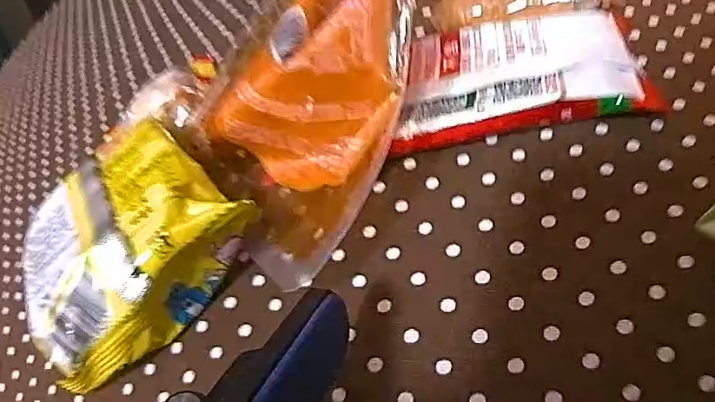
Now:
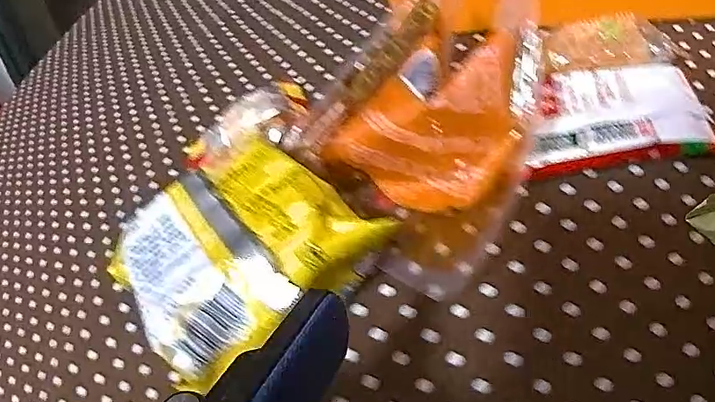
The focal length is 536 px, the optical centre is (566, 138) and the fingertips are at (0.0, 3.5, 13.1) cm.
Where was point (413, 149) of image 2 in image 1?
[278, 120]
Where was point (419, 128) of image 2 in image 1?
[281, 95]
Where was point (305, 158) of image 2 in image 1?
[196, 138]
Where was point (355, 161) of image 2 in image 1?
[233, 138]
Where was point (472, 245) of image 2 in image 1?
[341, 227]
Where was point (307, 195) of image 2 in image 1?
[169, 177]
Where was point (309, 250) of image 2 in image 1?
[158, 236]
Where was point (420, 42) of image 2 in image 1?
[294, 1]
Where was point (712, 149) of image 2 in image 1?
[637, 105]
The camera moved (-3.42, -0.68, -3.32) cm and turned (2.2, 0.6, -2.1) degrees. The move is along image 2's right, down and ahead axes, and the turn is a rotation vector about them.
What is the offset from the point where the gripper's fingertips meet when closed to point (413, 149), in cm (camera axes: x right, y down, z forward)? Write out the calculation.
In image 1: (278, 120)
Lens distortion: too large to triangulate
Depth ≈ 17.5 cm
Right of the camera = (x − centre x) × depth ÷ focal length = (413 − 566) × 17.5 ÷ 536 = -5.0 cm
Down from the camera = (y − centre y) × depth ÷ focal length = (149 − 138) × 17.5 ÷ 536 = 0.4 cm
From the fingertips = (right, down, depth) − fingertips = (-5.0, 0.4, 17.5) − (0.0, 3.5, 13.1) = (-5.0, -3.1, 4.4) cm
Between the fingers? no
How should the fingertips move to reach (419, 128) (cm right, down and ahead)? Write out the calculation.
In image 1: (281, 95)
Lens distortion: too large to triangulate
Depth ≈ 17.0 cm
Right of the camera ≈ -4.8 cm
Down from the camera ≈ -0.4 cm
From the fingertips = (right, down, depth) − fingertips = (-4.8, -0.4, 17.0) − (0.0, 3.5, 13.1) = (-4.8, -3.9, 3.9) cm
Between the fingers? no
